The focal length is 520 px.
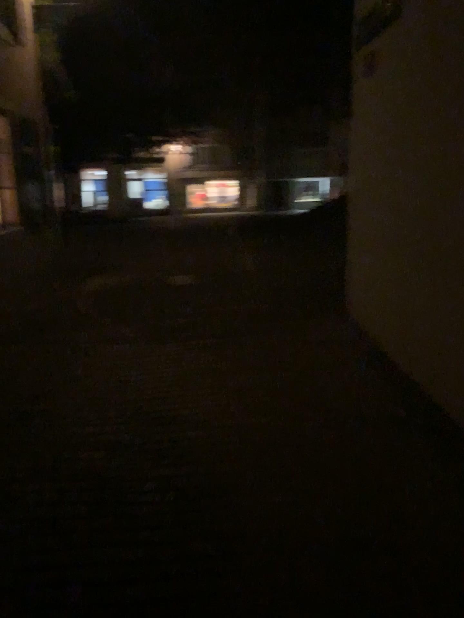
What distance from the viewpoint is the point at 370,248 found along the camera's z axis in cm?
386

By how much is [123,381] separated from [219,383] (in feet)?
2.37

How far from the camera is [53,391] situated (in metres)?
3.67

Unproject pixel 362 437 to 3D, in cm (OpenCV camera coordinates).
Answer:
(73, 75, 289)

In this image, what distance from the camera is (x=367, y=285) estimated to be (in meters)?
3.95

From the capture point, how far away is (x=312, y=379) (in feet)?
12.2

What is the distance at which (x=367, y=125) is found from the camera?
150 inches

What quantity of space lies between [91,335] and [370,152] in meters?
2.89

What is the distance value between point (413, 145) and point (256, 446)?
6.30ft

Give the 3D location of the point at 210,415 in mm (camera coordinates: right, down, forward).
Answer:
(-131, 713, 3270)

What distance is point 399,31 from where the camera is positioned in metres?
3.11

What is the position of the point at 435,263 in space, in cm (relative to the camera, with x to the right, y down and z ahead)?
(107, -21, 273)

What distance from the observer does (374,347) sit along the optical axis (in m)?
4.14

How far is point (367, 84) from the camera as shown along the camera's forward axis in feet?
12.2

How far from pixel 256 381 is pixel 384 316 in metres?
1.01

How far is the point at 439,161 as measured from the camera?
2641 millimetres
